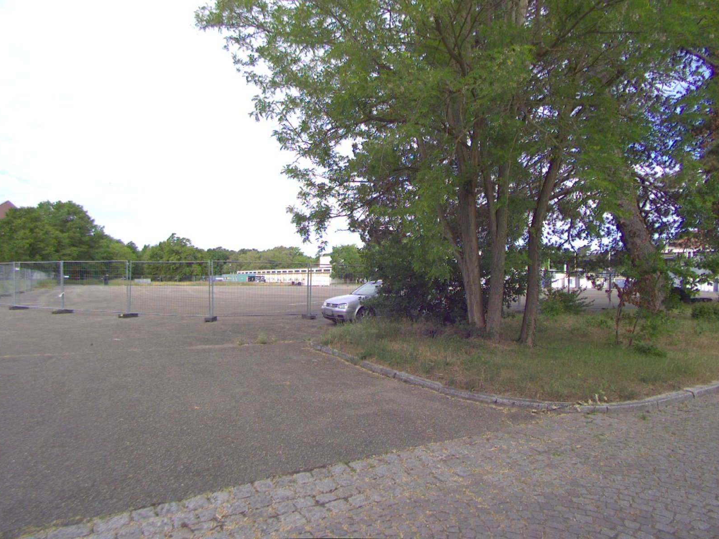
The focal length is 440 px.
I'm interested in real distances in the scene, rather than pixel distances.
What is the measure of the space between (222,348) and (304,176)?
4.35 m

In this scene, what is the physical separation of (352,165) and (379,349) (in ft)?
10.6

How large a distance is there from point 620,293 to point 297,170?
698 centimetres

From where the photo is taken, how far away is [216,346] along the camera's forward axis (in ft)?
30.0

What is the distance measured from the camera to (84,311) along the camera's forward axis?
15881 mm

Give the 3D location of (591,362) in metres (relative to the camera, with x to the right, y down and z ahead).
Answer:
(3.63, 1.40, 7.16)

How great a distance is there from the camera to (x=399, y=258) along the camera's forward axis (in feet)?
35.8

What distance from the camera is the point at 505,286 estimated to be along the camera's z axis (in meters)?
10.7

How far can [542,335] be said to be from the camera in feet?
35.8

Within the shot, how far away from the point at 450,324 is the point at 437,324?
0.54 meters

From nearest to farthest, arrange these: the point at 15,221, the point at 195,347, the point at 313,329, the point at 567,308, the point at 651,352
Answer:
the point at 651,352, the point at 195,347, the point at 313,329, the point at 567,308, the point at 15,221

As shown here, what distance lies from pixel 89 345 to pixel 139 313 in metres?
6.87

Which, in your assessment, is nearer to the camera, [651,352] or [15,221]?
[651,352]

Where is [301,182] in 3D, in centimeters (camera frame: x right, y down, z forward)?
(-147, -211, 1112)

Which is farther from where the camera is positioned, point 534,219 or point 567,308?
point 567,308

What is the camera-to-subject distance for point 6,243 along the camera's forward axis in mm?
61286

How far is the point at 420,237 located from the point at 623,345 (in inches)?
190

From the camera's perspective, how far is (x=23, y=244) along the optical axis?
61.4 m

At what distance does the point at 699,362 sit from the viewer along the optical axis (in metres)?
7.75

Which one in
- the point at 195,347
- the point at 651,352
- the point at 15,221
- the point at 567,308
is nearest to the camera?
the point at 651,352

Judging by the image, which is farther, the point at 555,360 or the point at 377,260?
the point at 377,260

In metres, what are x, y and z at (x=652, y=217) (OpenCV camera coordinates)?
(13.10, -2.25, 20.63)

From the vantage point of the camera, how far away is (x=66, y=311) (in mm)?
15578
